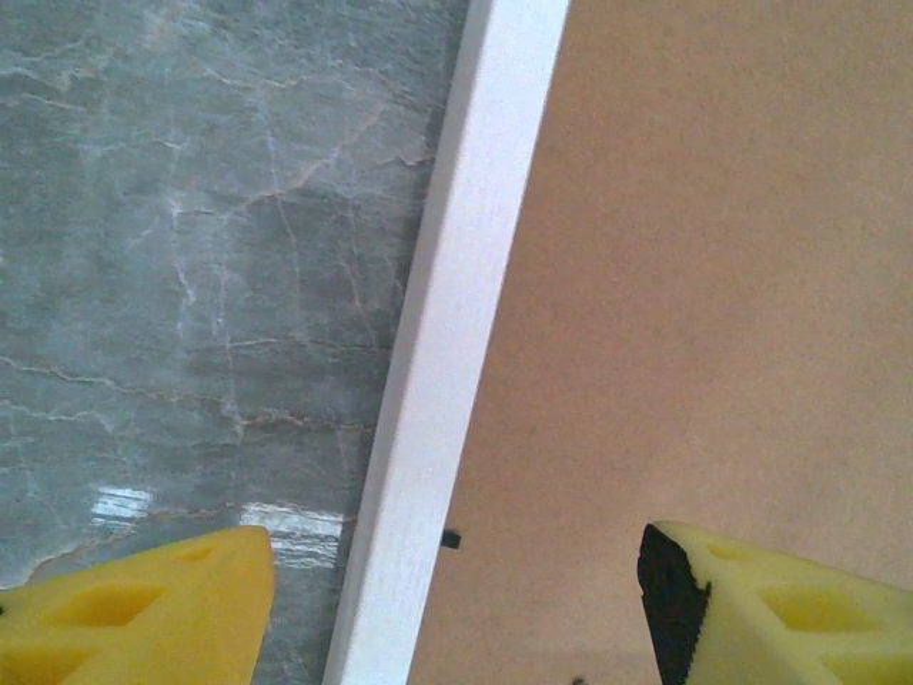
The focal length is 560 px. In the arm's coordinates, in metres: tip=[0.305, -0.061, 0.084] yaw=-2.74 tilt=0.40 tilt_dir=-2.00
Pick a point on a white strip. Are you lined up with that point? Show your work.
White strip: pixel (511, 36)
Spot straight below the gripper: (402, 453)
Offset right in the image ≈ 0.028 m
Offset up in the image ≈ 0.096 m
Image right, in the arm's axes = (cos(yaw), sin(yaw)) = (cos(-2.74), sin(-2.74)) = (-0.920, -0.391)
Image up, in the arm's axes = (-sin(yaw), cos(yaw)) = (0.391, -0.920)
Move = offset right × image right + offset up × image up = 0.028 × (-0.920, -0.391) + 0.096 × (0.391, -0.920) = (0.012, -0.099) m
New position = tip + move = (0.305, -0.061) + (0.012, -0.099) = (0.317, -0.160) m
Distance to move = √(0.012² + (-0.099)²) = 0.100 m
Lined up (within 0.02 m)? 0.100 ≥ 0.02, so no
